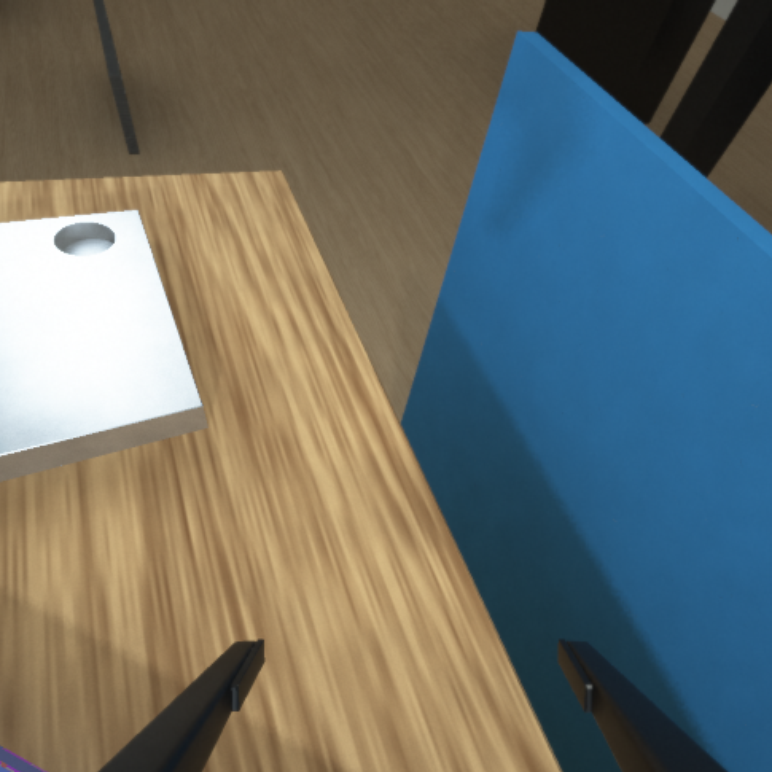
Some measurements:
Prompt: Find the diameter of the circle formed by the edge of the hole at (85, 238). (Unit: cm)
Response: Around 3.5 centimeters.

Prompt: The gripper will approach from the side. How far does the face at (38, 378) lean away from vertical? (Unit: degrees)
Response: Around 90 degrees.

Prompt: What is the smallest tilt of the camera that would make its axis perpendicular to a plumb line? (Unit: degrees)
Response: Around 50 degrees.

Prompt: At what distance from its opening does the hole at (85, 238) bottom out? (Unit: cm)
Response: Around 1.2 centimeters.

